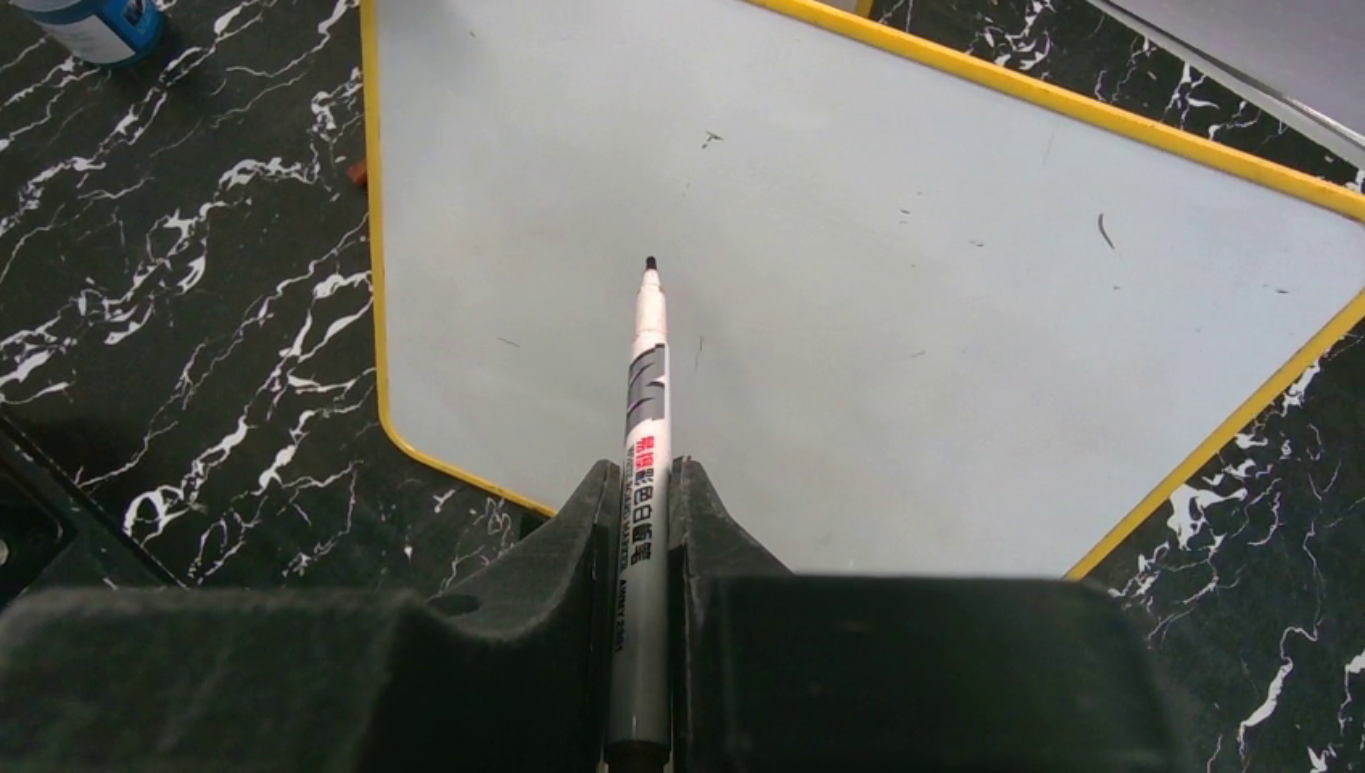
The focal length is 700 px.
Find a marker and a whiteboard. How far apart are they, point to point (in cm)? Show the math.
Marker: pixel (638, 709), depth ≈ 10.2 cm
Whiteboard: pixel (987, 297), depth ≈ 24.6 cm
Offset across the image ≈ 14.0 cm
Depth offset = 24.6 - 10.2 = 14.4 cm
Straight-line distance = sqrt(offset across the image^2 + depth offset^2) = sqrt(14.0^2 + 14.4^2) = 20.1 cm
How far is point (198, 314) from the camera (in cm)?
44.0
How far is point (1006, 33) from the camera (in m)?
0.510
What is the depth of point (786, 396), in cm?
29.7
